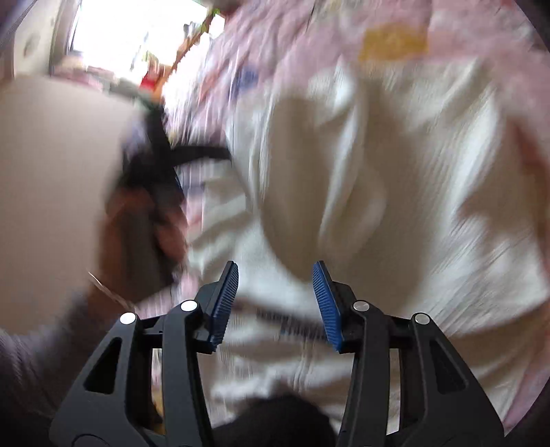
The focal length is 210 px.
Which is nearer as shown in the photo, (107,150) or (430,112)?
(430,112)

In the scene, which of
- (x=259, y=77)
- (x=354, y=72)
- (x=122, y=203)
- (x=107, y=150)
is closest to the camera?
(x=122, y=203)

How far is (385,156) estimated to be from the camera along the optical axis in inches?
8.01

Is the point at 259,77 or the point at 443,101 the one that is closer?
the point at 443,101

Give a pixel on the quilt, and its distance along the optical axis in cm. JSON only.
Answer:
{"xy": [309, 41], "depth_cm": 31.7}

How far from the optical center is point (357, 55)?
0.797 ft

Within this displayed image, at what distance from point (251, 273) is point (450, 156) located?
293mm

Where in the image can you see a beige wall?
(52,172)

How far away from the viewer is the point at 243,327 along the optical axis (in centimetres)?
30.0

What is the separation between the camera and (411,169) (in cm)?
18.2

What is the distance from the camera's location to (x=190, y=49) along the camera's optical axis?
128.1 centimetres

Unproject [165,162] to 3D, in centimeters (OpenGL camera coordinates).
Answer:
(-10.0, 4.7, -16.7)

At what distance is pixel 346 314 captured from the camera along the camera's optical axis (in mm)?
74

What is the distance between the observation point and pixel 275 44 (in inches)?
15.38

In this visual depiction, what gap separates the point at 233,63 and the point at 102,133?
1635 mm

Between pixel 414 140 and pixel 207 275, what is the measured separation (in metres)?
0.394

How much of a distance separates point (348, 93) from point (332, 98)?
2.3 centimetres

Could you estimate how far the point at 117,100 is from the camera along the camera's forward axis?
139.4 centimetres

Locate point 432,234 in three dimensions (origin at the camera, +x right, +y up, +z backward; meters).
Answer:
(0.145, -0.018, -0.161)
